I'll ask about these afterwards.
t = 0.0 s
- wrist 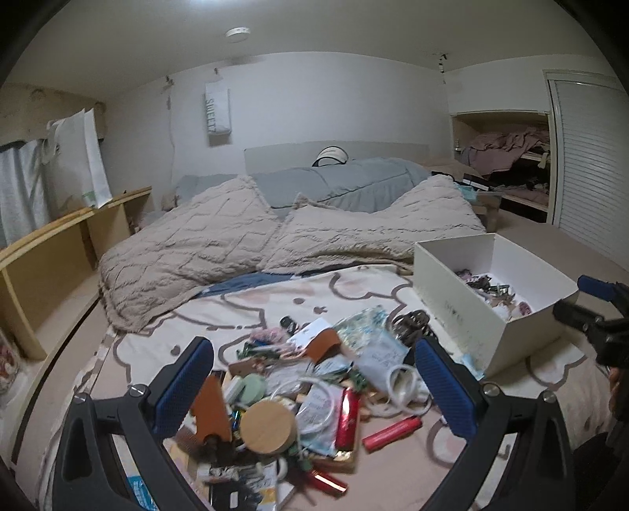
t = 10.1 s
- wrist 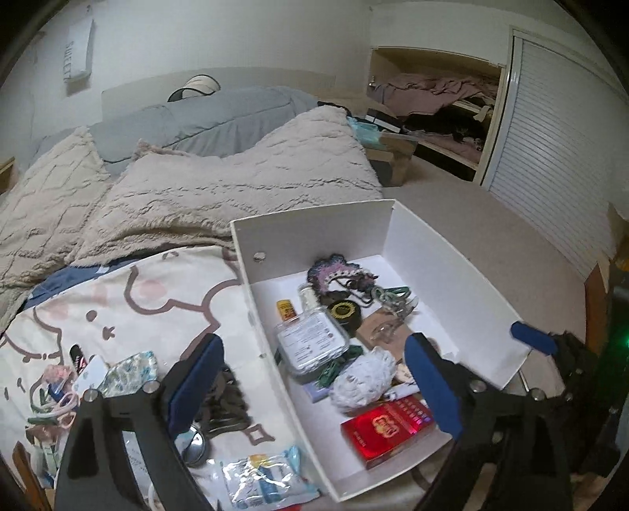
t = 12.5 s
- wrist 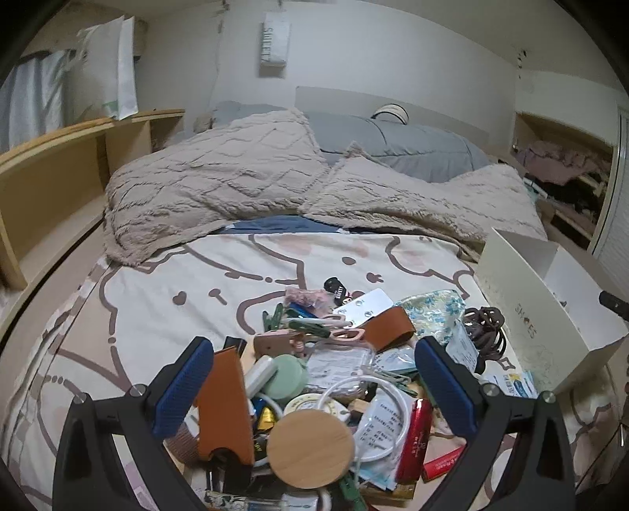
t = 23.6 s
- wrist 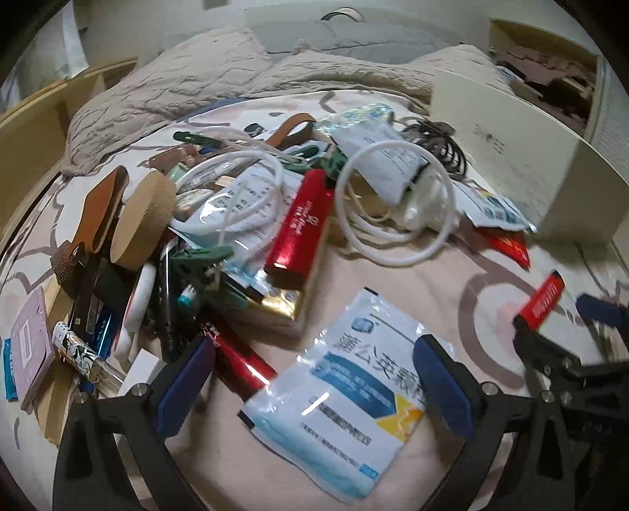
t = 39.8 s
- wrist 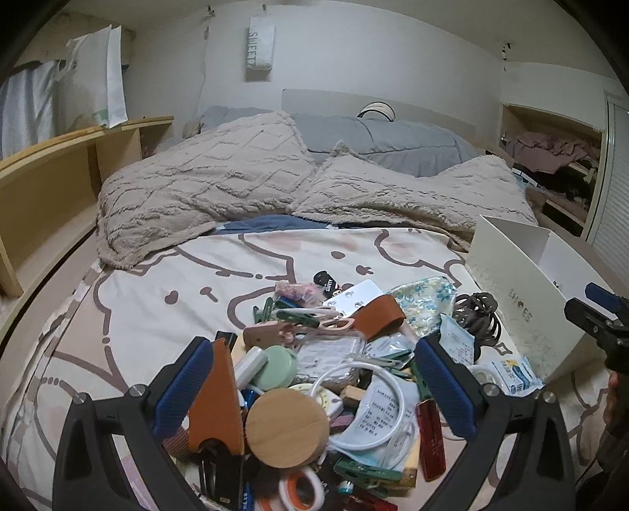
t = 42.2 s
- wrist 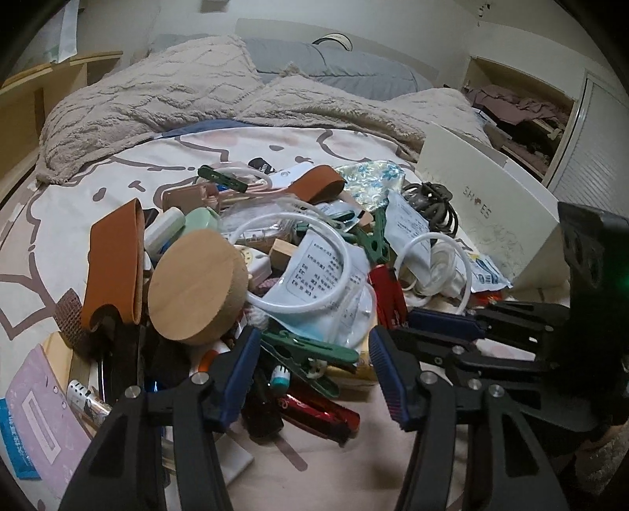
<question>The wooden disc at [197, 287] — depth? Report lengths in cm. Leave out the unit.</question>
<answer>11.6</answer>
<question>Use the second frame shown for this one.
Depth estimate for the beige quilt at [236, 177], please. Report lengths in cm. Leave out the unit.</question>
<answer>44.9</answer>
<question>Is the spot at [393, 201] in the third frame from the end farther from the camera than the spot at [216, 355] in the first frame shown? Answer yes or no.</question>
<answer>No.</answer>
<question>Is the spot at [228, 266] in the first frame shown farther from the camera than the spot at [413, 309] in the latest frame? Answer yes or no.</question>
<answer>Yes.</answer>
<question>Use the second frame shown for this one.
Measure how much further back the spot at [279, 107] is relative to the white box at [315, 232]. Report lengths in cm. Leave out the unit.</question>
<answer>34.1</answer>
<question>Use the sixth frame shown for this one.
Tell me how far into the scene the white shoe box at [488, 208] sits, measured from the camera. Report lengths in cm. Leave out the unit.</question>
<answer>25.6</answer>
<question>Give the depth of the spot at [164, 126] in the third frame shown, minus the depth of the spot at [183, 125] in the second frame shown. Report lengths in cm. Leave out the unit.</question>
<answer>32.3</answer>
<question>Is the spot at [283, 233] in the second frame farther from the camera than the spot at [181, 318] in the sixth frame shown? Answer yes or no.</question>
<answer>Yes.</answer>
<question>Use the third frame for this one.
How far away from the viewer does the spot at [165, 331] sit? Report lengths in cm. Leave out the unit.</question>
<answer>26.6</answer>
